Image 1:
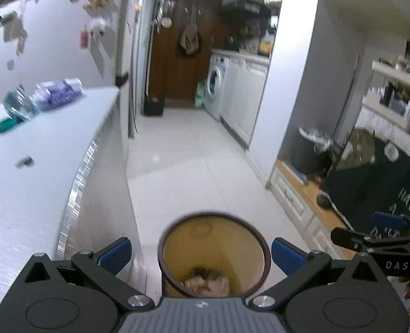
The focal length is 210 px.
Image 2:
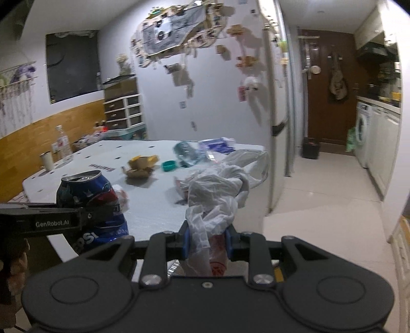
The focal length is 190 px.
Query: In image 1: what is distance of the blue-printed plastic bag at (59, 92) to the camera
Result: The depth is 0.38 m.
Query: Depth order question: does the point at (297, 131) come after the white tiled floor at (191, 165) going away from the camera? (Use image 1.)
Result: No
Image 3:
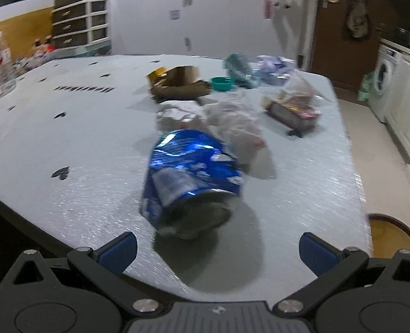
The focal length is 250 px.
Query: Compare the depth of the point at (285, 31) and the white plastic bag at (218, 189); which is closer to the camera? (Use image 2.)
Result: The white plastic bag at (218, 189), it seems.
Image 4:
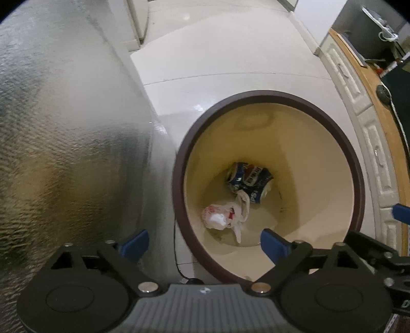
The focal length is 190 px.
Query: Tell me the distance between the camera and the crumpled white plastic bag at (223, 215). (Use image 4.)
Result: 0.32 m from the camera.
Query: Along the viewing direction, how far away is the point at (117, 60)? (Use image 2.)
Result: I'd say 1.35 m.
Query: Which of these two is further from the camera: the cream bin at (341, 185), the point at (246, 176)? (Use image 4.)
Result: Probably the point at (246, 176).
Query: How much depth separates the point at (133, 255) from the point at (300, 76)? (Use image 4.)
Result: 0.69 m behind.
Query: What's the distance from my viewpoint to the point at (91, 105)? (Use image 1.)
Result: It's roughly 0.40 m from the lens.
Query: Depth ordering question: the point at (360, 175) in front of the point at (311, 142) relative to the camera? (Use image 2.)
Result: Yes
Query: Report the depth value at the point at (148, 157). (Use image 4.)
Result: Roughly 0.37 m from the viewpoint.
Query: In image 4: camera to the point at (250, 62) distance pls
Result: 0.80 m, roughly.
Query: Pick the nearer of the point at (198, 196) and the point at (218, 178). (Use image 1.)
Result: Looks like the point at (198, 196).
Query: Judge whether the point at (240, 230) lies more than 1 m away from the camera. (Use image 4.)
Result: No
